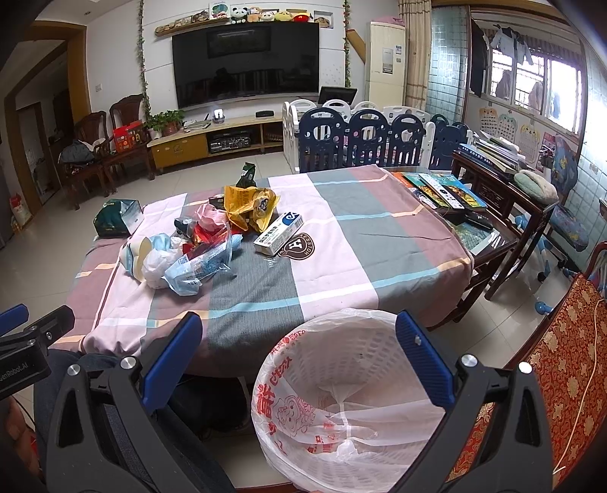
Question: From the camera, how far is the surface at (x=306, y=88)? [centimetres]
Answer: 237.3

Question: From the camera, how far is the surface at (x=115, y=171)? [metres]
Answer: 2.111

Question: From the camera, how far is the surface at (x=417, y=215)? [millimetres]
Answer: 573

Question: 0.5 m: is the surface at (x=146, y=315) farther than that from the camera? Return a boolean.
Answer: false

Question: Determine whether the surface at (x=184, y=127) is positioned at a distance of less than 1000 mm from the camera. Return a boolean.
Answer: false

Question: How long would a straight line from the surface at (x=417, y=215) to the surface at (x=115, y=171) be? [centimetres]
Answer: 314.5

